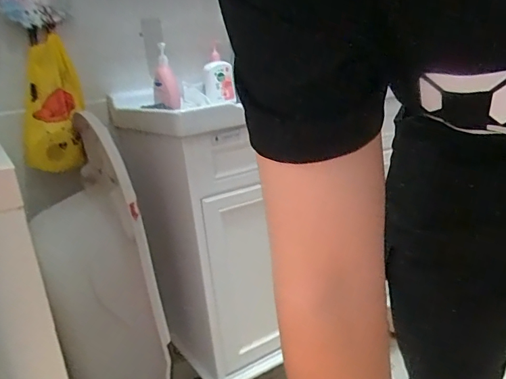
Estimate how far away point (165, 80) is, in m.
1.143
